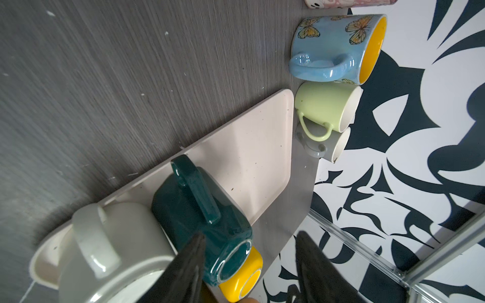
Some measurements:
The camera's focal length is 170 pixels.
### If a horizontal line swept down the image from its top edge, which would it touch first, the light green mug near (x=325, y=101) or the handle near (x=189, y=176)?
the light green mug

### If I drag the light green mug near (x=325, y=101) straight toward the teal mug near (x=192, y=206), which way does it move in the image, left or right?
left

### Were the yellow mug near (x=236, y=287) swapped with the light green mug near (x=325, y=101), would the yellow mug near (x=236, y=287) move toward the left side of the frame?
no

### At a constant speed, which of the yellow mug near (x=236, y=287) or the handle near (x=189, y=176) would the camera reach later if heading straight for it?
the yellow mug

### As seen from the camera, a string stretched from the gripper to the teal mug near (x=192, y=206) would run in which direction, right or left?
left

